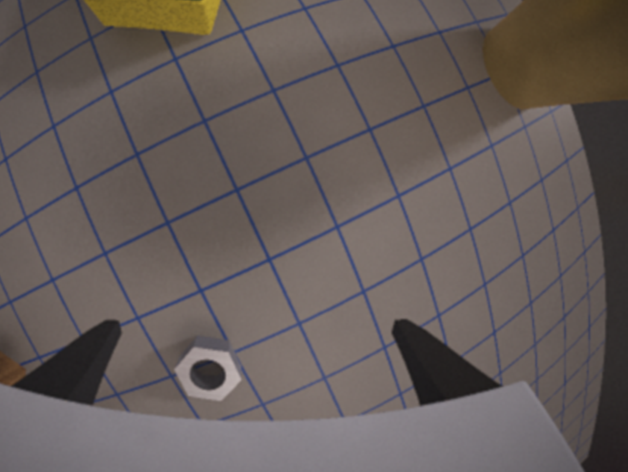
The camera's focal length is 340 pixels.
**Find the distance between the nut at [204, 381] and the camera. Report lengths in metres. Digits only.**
0.142

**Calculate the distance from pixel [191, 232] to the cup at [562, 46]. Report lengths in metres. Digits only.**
0.184

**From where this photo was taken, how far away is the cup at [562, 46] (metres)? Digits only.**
0.106

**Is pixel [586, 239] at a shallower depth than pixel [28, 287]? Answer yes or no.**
no

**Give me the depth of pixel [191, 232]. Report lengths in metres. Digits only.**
0.140

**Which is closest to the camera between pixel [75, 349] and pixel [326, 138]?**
pixel [75, 349]

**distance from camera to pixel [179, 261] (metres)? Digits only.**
0.140

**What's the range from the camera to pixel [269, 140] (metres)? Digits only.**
0.143

